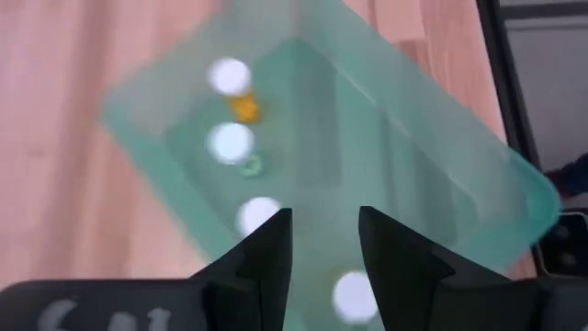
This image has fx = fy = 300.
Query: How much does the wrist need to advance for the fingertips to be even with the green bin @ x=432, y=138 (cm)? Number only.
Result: 14
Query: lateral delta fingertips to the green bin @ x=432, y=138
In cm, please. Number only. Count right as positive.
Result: +10
